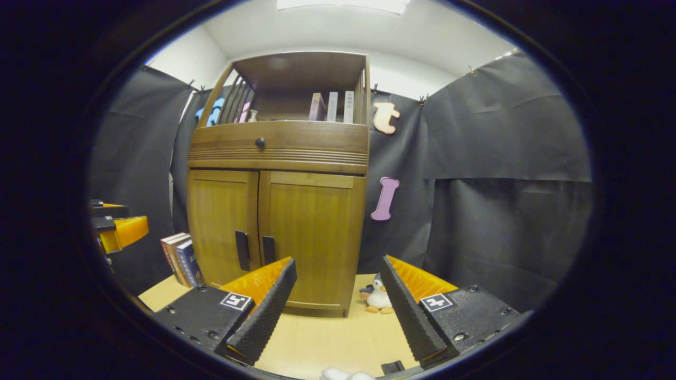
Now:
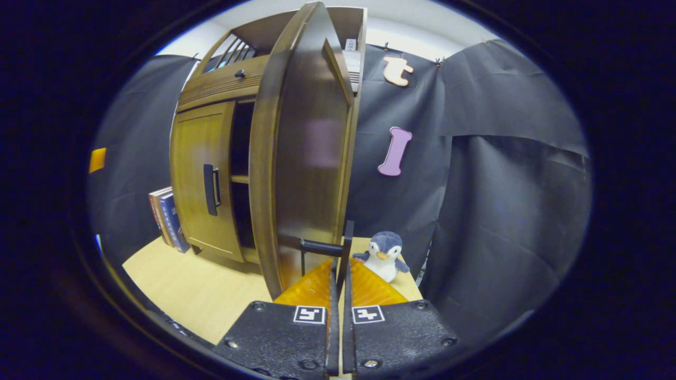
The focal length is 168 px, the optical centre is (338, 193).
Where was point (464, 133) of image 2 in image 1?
[445, 176]
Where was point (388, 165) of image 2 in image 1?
[379, 212]
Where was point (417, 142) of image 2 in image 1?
[404, 188]
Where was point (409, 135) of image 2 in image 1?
[396, 183]
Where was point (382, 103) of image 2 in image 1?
[373, 154]
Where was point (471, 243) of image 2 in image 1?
[456, 269]
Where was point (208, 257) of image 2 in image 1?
hidden
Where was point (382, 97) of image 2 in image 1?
[373, 148]
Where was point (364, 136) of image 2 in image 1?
hidden
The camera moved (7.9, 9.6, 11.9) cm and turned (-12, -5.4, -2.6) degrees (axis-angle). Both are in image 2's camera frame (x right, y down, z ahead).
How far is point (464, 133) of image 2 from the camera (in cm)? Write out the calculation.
Same point in image 1: (445, 176)
Lens distortion: too large to triangulate
Depth: about 62.3 cm
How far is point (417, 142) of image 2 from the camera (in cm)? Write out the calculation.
Same point in image 1: (404, 188)
Lens distortion: too large to triangulate
Depth: about 86.3 cm
